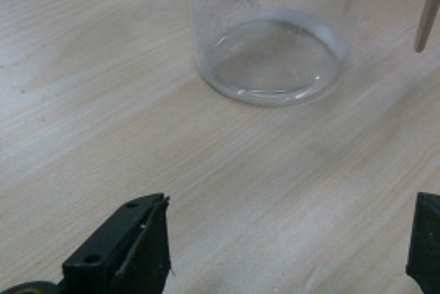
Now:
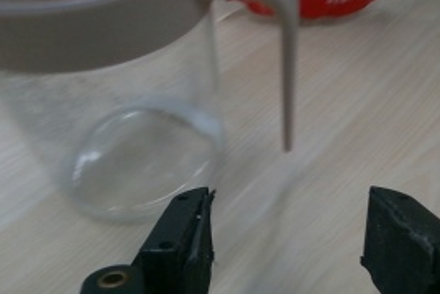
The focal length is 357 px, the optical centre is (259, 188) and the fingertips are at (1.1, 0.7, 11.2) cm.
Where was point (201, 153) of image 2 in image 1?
[323, 59]
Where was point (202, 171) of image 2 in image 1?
[322, 77]
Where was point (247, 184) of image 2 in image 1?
[368, 88]
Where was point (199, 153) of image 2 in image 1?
[322, 59]
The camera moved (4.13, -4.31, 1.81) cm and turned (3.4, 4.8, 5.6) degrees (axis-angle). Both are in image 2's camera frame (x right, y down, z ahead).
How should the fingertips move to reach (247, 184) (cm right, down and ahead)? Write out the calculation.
Same point in image 1: (368, 88)
Lens distortion: small
With the camera's turn undone = (368, 88) rotated by (-3.4, -4.8, -5.6) degrees = (326, 104)
Parallax in y = 104 - 184 = -80 px
Pixels from centre = 104 - 188 = -84 px
Depth = (focal length × move down - pixels from centre × move ahead) / parallax = (357 × (-4.31) - (-84) × 1.81) / (-80) = (-1538.67 - (-152.04)) / (-80) = -1386.63 / (-80) = 17.3 cm
Right of the camera = (x - centre x) × depth / focal length = (247 - 259) × 17.3 / 357 = -0.6 cm
Down from the camera = (y - centre y) × depth / focal length = (184 - 188) × 17.3 / 357 = -0.2 cm
From the fingertips = (right, down, depth) - fingertips = (-0.6, -0.2, 17.3) - (1.1, 0.7, 11.2) = (-1.7, -0.9, 6.1) cm
Would the fingertips close on that exact spot? no
